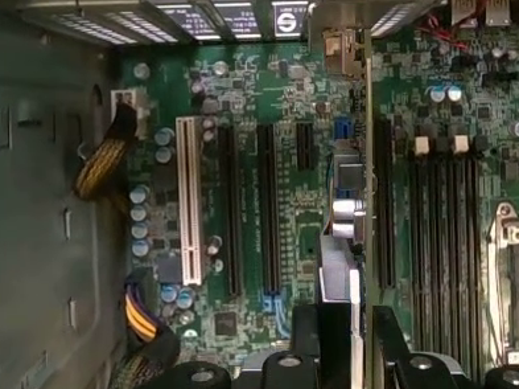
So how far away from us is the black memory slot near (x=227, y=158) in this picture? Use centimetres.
27.2 cm

